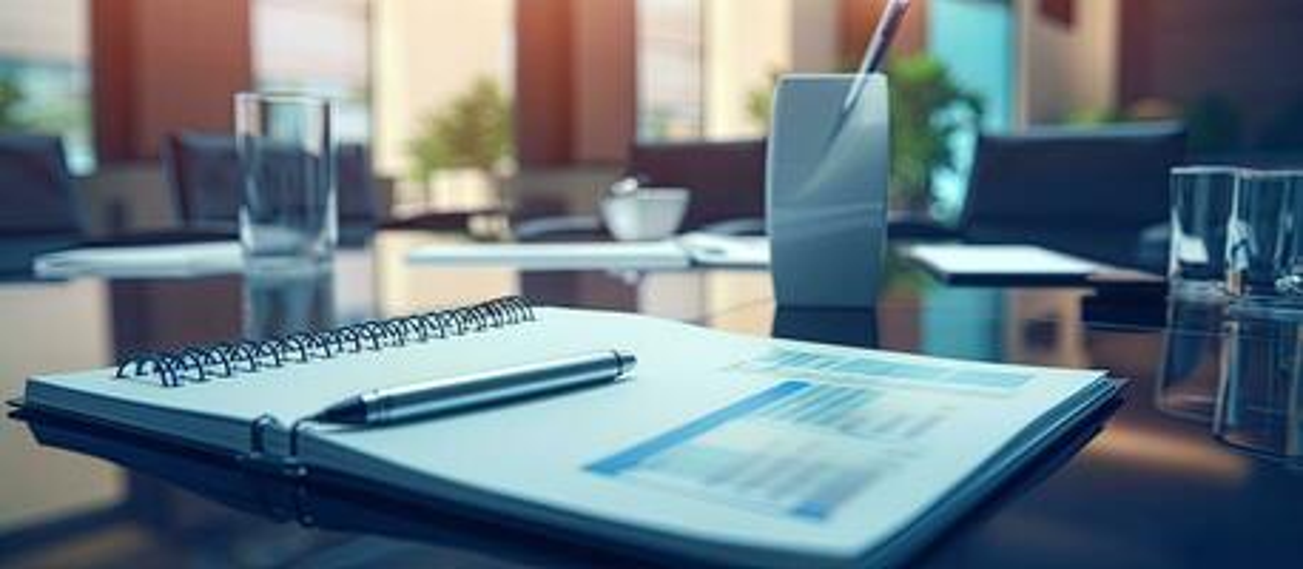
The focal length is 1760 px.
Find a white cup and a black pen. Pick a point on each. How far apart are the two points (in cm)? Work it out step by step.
White cup: at (644, 214), depth ≈ 160.3 cm
Black pen: at (479, 388), depth ≈ 82.2 cm
Offset in the image plane ≈ 13.4 cm
Depth offset = 160.3 - 82.2 = 78.1 cm
Distance = sqrt(offset in the image plane^2 + depth offset^2) = sqrt(13.4^2 + 78.1^2) = 79.2 cm
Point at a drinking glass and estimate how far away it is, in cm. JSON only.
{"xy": [285, 180], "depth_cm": 133.4}
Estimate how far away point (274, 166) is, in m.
1.332
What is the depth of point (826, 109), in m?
1.146
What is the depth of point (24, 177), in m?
1.821
